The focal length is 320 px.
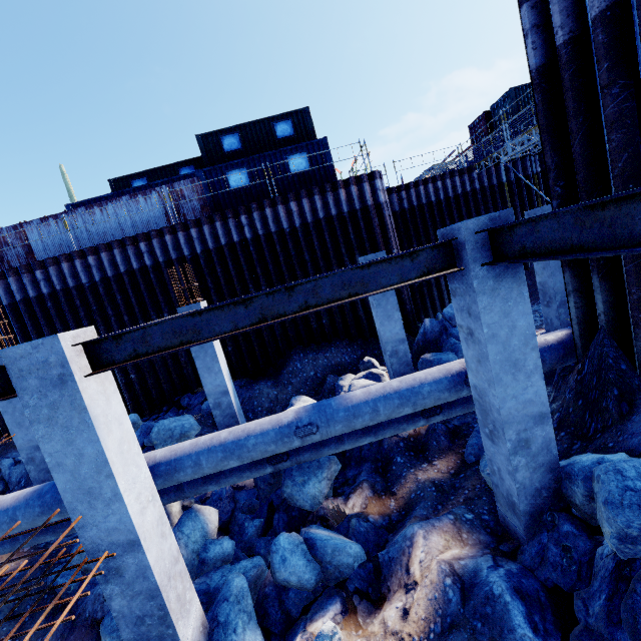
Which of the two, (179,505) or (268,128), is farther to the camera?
(268,128)

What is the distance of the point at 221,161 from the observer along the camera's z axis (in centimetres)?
1683

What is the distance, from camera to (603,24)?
12.5 feet

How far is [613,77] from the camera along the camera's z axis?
3.88m

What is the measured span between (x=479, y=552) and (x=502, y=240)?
13.1ft

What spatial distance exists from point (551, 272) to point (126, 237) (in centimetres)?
1435

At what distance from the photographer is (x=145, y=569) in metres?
3.68

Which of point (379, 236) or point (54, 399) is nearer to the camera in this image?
point (54, 399)

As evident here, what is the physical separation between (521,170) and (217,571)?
69.4 ft

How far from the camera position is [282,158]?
580 inches

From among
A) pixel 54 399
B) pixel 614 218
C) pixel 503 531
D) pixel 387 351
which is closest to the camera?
pixel 614 218

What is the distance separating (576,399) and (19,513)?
31.6ft

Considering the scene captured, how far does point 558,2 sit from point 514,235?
12.3 ft

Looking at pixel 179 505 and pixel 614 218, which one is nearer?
pixel 614 218

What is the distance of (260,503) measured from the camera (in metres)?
7.19

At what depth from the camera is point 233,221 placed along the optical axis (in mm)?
12570

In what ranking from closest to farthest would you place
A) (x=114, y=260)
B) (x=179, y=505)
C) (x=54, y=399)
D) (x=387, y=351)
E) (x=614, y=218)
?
(x=614, y=218)
(x=54, y=399)
(x=179, y=505)
(x=387, y=351)
(x=114, y=260)

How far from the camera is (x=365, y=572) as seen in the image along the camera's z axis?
4.87m

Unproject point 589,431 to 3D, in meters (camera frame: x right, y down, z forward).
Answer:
(4.18, 1.72, 4.98)

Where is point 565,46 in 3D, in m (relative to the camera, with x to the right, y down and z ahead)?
(3.29, -3.68, 4.31)

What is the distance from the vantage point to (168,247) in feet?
40.8

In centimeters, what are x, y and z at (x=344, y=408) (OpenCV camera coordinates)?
(43, 159, 581)

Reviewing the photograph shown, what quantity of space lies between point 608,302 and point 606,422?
1.74 m
